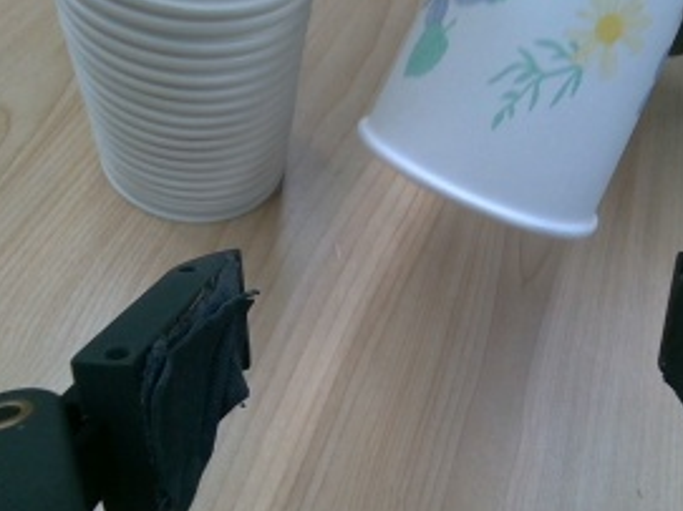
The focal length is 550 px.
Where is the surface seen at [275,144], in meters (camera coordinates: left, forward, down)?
(0.023, 0.206, -0.041)

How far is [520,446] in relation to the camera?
0.638ft

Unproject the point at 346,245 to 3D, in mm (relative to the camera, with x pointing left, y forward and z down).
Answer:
(-3, 226, -4)

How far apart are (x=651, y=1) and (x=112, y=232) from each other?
0.185 m

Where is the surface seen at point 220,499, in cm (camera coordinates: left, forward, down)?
(3.7, 17.0, 7.5)

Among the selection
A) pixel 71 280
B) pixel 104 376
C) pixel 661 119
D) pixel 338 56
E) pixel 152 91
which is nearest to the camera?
pixel 104 376

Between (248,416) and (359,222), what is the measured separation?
0.092m

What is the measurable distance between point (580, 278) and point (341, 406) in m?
0.127

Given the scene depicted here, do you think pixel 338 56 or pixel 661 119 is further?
pixel 661 119

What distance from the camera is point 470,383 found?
0.670 ft

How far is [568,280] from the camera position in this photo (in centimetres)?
23.8

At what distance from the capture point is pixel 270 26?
15.6 cm

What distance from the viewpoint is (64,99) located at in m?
0.238

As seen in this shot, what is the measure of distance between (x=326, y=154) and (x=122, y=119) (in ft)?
0.306

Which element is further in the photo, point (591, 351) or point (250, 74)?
point (591, 351)

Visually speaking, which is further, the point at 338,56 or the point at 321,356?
the point at 338,56

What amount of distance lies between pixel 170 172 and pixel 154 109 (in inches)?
1.14

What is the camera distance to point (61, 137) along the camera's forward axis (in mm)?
228

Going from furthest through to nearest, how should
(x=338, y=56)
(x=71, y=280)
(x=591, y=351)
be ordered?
(x=338, y=56) → (x=591, y=351) → (x=71, y=280)

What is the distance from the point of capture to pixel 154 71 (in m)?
0.157

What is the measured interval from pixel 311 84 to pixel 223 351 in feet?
0.683

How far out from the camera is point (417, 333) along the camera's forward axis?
21.1cm

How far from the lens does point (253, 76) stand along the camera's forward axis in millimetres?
166
